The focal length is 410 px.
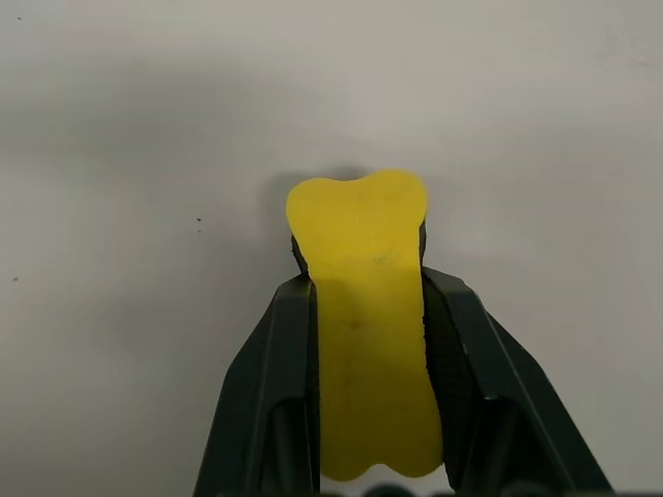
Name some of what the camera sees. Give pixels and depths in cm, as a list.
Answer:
- eraser (367, 312): 8.4 cm

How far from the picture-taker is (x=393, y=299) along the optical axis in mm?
85

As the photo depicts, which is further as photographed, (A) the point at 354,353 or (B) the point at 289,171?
(B) the point at 289,171

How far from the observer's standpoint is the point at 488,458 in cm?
6.4

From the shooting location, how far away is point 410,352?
8.1cm

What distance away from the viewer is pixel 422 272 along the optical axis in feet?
0.298

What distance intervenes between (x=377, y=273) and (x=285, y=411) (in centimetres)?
3.6

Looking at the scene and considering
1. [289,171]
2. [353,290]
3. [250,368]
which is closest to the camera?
[250,368]

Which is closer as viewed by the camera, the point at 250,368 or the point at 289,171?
the point at 250,368

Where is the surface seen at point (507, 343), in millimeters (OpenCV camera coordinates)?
(30, 16, 68)

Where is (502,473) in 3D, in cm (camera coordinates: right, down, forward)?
(2.8, 3.5, 6.3)

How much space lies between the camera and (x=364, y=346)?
0.269 feet

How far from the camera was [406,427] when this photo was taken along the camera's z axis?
7.7cm

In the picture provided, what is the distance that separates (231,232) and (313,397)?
57 millimetres

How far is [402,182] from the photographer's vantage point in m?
0.094

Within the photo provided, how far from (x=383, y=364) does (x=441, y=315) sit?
15 millimetres

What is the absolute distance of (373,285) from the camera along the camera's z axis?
0.086 m

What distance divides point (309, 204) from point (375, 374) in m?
0.039
